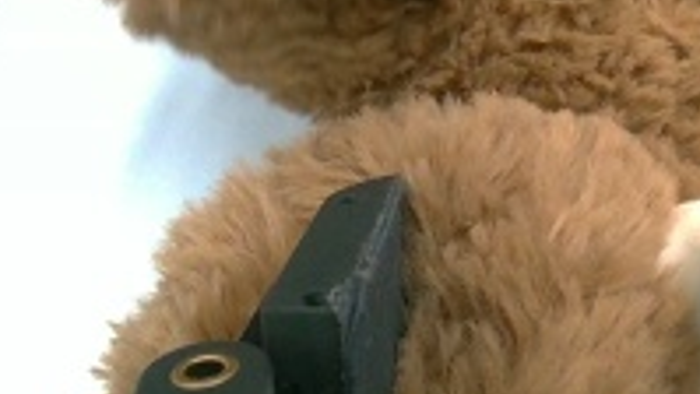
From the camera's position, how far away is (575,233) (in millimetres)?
95

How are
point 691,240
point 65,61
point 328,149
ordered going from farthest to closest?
point 65,61
point 328,149
point 691,240

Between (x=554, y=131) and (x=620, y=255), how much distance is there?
0.078 ft

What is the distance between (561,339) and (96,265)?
159 millimetres

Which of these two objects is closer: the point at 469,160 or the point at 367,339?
the point at 367,339

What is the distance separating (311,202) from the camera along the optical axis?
111 millimetres

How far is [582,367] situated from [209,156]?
16.1 cm

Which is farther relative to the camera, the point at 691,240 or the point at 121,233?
the point at 121,233

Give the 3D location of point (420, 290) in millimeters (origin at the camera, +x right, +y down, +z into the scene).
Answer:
(9, 12, 98)

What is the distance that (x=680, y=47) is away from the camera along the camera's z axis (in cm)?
13.4

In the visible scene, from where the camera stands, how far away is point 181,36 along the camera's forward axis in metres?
0.159

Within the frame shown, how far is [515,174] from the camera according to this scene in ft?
0.335

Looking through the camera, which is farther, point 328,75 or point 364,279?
point 328,75

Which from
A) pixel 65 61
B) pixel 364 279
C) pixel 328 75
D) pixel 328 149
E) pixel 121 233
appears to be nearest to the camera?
pixel 364 279

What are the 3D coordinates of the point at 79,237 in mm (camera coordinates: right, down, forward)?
(-72, 11, 224)

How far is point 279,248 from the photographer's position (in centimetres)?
10.4

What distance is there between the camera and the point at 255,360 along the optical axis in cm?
7.0

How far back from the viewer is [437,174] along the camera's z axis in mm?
107

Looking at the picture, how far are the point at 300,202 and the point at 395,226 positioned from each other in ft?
0.067

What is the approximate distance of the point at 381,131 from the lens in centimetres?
12.0

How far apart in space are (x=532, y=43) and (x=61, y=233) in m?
0.146

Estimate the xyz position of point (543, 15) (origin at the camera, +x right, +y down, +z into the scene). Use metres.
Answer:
(0.036, -0.034, 0.137)

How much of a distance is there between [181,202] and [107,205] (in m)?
0.020
